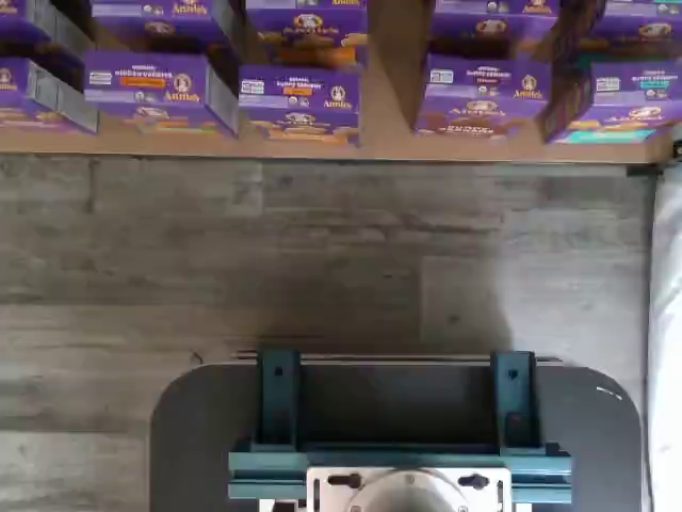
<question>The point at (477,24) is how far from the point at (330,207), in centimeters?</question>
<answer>38.7 centimeters</answer>
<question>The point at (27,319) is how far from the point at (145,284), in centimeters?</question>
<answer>19.4 centimeters</answer>
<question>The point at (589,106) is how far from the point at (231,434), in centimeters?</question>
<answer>54.8 centimeters</answer>
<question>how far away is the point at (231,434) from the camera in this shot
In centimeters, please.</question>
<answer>67.0 centimeters</answer>
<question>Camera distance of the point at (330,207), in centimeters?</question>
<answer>100.0 centimeters</answer>
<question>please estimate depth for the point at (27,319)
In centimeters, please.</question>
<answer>101.6 centimeters</answer>
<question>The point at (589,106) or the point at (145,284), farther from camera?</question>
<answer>the point at (145,284)</answer>
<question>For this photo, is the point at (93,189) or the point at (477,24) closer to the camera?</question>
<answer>the point at (477,24)</answer>
